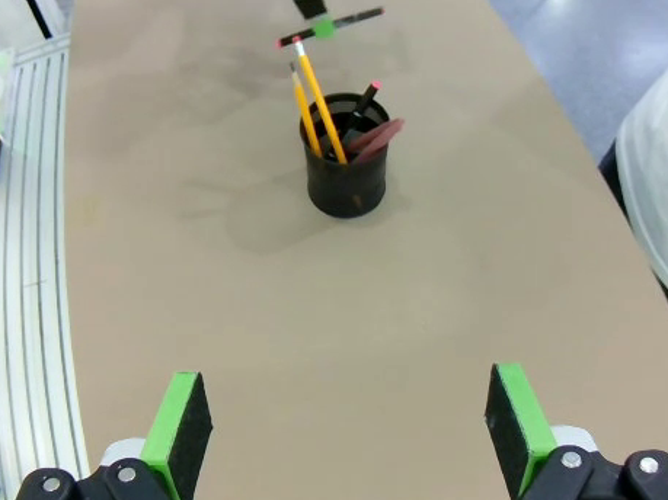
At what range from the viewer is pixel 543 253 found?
51.4 centimetres

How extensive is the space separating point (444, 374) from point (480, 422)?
0.182 ft

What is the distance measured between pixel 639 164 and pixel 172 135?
1.973ft

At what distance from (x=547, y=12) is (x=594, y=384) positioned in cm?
206.3

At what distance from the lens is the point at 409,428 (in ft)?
1.47

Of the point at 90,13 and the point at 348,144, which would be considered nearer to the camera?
the point at 348,144

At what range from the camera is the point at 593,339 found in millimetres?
472

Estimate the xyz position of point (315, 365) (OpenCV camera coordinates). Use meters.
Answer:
(-0.017, 0.105, 0.474)

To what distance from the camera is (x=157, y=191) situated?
55.9 centimetres

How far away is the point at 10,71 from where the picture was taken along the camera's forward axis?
0.83m

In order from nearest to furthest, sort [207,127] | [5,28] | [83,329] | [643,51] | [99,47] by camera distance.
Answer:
[83,329]
[207,127]
[99,47]
[5,28]
[643,51]

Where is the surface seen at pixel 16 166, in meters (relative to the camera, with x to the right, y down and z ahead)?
(-0.517, -0.132, 0.749)

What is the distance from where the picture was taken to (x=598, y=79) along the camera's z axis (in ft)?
6.07

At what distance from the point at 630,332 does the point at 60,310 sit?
686 millimetres

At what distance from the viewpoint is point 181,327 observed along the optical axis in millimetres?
493

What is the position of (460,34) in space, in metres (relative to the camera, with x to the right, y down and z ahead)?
(0.168, -0.286, 0.651)

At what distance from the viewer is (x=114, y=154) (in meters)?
0.58

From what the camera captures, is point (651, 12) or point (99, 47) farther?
point (651, 12)

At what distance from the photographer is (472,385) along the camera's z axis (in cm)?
46.1

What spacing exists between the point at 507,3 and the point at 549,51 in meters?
0.32

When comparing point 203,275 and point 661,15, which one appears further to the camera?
point 661,15

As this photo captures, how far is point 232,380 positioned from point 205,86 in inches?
14.18

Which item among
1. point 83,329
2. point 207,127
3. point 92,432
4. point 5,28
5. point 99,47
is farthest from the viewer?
point 5,28
